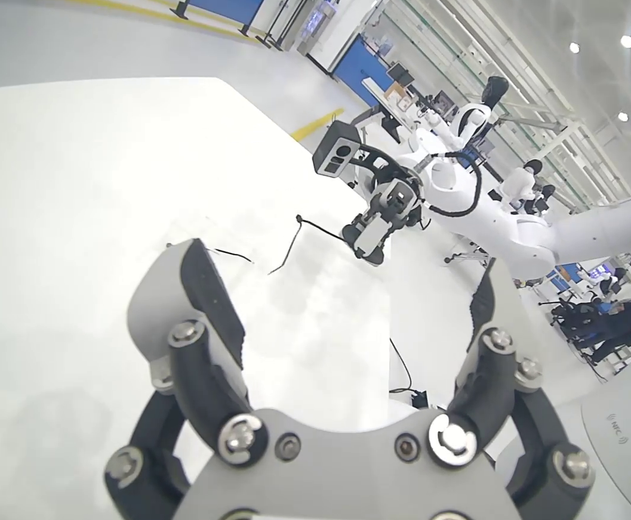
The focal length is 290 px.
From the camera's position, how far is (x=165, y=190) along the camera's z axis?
0.379 m

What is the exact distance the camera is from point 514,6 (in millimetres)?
3734

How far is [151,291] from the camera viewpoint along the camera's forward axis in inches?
3.47

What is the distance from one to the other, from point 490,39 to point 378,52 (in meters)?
1.935

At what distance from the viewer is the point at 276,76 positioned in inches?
141.94

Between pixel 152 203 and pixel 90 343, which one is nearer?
pixel 90 343

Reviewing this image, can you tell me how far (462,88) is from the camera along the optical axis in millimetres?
4842

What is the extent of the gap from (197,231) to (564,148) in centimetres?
625.2

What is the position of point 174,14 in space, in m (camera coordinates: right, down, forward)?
(-1.444, -2.479, 2.784)

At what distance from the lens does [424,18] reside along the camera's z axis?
448.7 centimetres

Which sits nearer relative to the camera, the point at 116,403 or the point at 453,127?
the point at 116,403

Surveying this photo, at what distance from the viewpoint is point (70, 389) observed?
0.210 meters

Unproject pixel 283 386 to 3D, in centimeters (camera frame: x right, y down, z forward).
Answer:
(-3.3, 13.4, 31.0)

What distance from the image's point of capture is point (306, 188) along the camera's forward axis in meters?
0.626

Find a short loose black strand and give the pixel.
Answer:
[243, 256]

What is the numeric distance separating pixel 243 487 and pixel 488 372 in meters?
0.061

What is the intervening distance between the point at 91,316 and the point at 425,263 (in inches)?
104.35

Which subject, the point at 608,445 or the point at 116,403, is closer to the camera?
the point at 116,403
